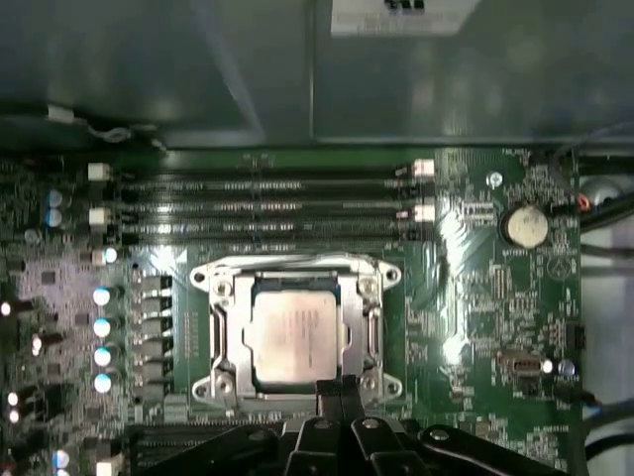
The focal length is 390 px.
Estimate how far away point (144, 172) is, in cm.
19.0
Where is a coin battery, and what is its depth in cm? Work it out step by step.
Pixel: (525, 227)
Edges: (508, 210), (541, 243)
Size in the image = sqrt((541 - 508)^2 + (243 - 210)^2) = 47 px
Actual size ≈ 2.2 cm
Distance from the camera = focal length * actual size / size in the image = 390 * 2.2 / 47 = 18.3 cm
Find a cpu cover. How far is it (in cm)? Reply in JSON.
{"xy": [370, 326], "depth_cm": 18.8}
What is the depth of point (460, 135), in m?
0.182
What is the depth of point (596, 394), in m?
0.210
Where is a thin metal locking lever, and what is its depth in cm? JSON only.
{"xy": [288, 261], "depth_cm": 19.1}
